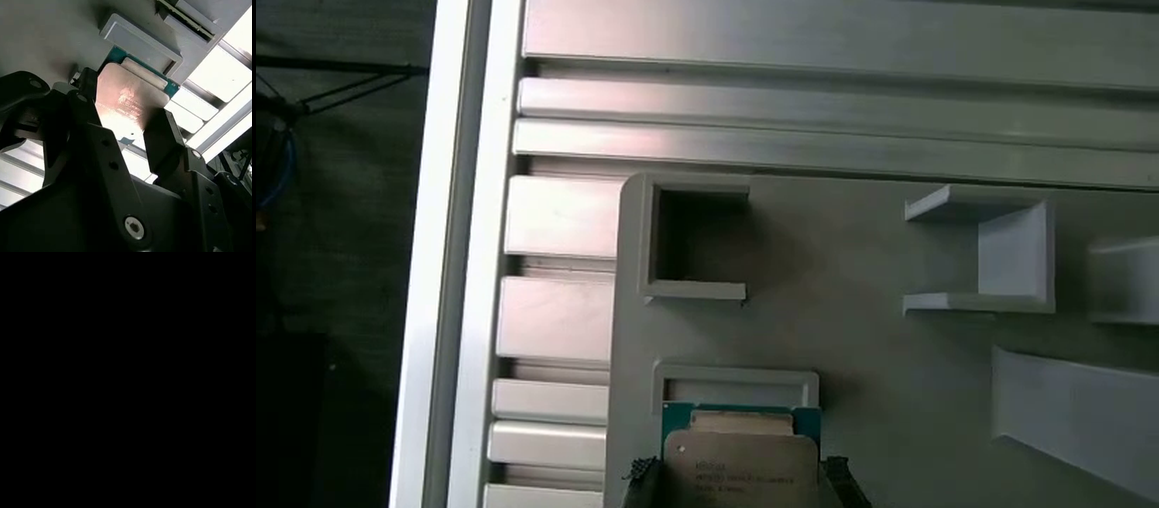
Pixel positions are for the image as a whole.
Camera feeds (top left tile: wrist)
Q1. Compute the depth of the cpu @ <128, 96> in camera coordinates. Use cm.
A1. Somewhere near 14.4 centimeters.

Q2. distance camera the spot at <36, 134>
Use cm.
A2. Depth: 10.4 centimeters.

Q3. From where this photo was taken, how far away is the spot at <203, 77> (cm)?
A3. Its depth is about 20.7 centimeters.

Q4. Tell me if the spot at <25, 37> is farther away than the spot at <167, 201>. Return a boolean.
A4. True

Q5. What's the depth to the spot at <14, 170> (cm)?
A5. Its depth is about 26.1 centimeters.

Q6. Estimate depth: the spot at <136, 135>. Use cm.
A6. Maybe 16.1 centimeters.

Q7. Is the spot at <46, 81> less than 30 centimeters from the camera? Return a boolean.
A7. True

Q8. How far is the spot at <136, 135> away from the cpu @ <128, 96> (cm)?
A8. Best guess: 2.8 centimeters.

